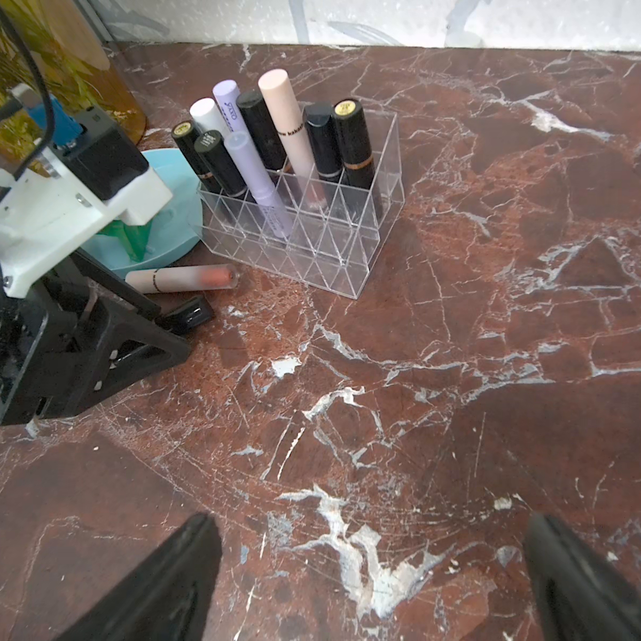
fingertips to the lilac tube @ (241, 150) along approach axis: 0.190 metres
L/R of the lilac tube @ (241, 150) w.r.t. gripper: left
up-down alignment to the lilac tube @ (241, 150), tool frame: up: 0.077 metres
